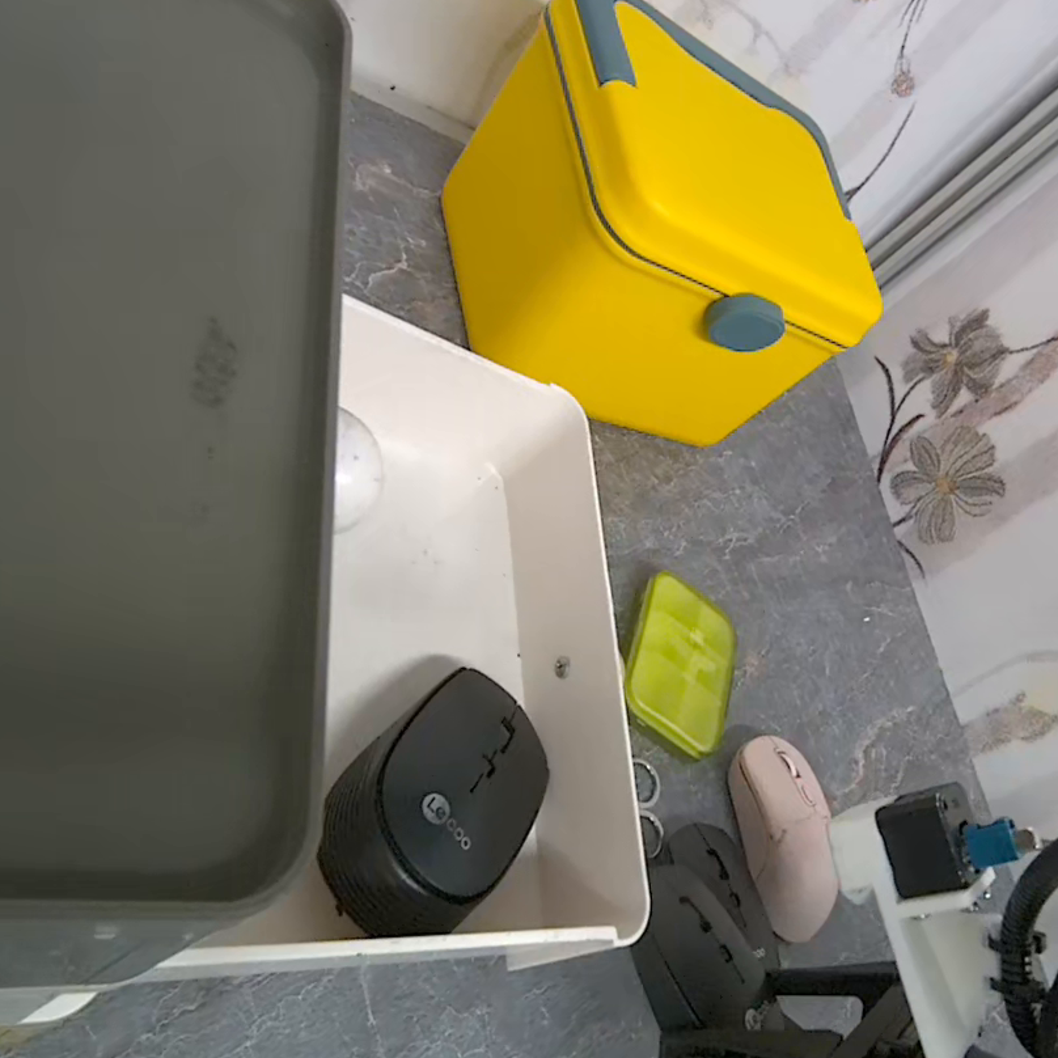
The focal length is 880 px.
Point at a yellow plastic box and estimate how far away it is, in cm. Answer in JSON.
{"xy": [657, 248], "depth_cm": 42.5}
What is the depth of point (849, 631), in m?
0.676
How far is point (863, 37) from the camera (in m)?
0.672
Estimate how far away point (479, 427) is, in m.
0.348
